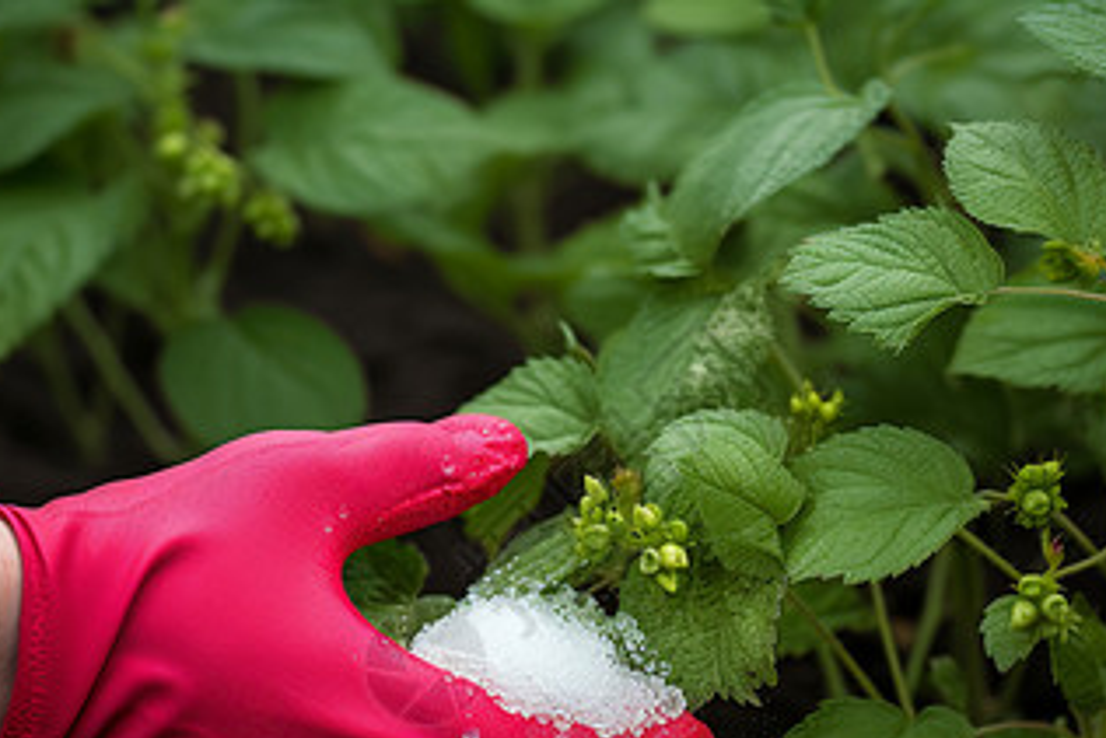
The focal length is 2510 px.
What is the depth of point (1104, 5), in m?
0.640
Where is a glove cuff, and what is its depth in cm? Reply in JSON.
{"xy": [29, 669], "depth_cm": 63.5}
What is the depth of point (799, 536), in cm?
62.7
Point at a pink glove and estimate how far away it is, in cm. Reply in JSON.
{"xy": [299, 683], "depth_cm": 63.0}
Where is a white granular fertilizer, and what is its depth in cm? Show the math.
Position in the image: (551, 662)
Edges: (425, 627), (684, 704)
Apparent size = √((684 − 425)² + (704 − 627)²) = 270 px
Physical size ≈ 7.0 cm
Distance = focal length × physical size / apparent size = 2510 × 7.0 / 270 = 65.1 cm
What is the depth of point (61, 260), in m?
0.881
